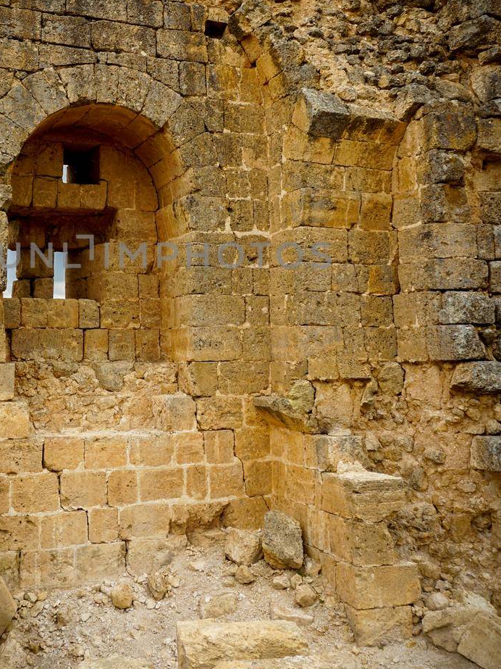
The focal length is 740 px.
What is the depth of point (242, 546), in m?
5.820
